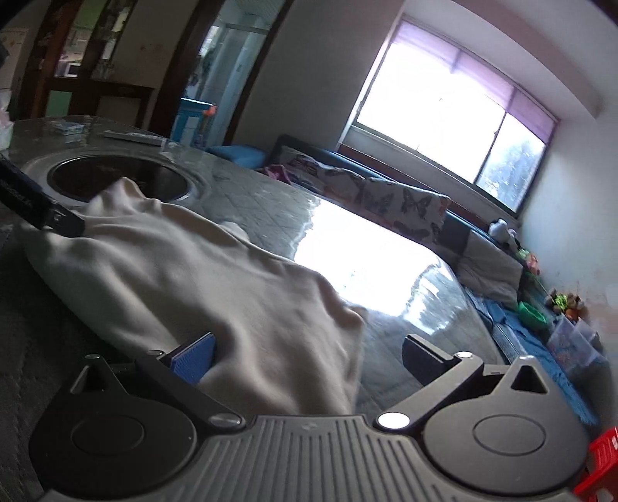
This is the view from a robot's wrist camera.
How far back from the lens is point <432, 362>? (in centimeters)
Close to 10.3 centimeters.
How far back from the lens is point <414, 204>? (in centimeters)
Close to 180.8 centimeters.
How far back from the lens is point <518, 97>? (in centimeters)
Close to 200.7 centimeters.
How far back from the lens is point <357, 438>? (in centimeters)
Close to 5.1 centimeters.
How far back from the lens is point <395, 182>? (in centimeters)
Close to 180.7 centimeters.
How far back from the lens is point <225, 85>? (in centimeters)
Close to 346.0 centimeters.
